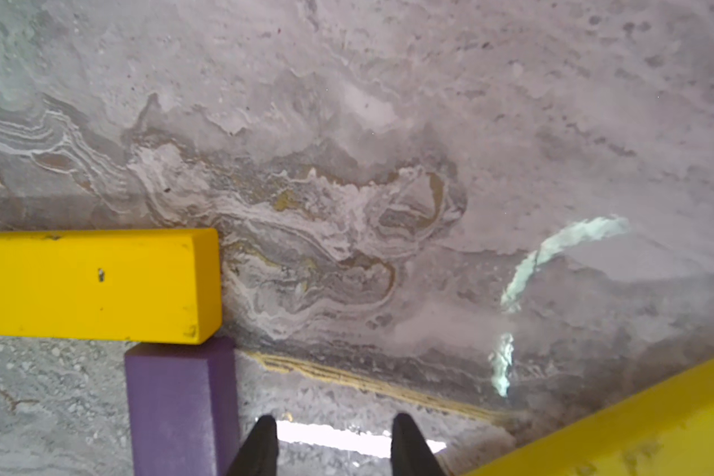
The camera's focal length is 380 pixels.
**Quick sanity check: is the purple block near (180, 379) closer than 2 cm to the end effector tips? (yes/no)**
No.

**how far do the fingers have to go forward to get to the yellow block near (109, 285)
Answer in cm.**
About 2.8 cm.

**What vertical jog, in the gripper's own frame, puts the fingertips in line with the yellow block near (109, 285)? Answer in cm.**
Up: 2.3 cm.

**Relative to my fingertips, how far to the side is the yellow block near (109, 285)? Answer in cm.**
Left: 6.5 cm.

